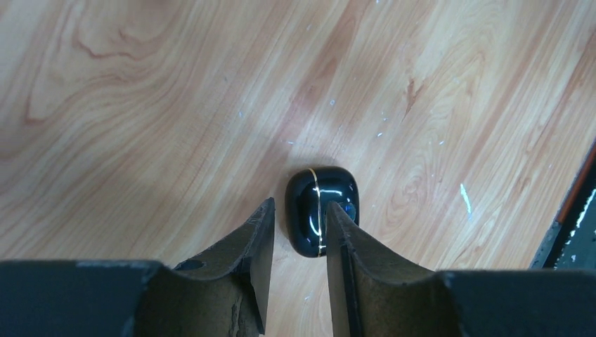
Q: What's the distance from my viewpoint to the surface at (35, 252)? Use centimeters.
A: 14.4 centimeters
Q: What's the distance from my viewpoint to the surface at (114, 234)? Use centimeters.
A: 15.5 centimeters
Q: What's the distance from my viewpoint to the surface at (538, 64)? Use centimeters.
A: 24.5 centimeters
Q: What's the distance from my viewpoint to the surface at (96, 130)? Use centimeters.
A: 14.6 centimeters
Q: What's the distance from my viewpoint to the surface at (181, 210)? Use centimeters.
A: 16.5 centimeters
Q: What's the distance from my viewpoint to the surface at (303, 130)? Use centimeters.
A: 18.3 centimeters
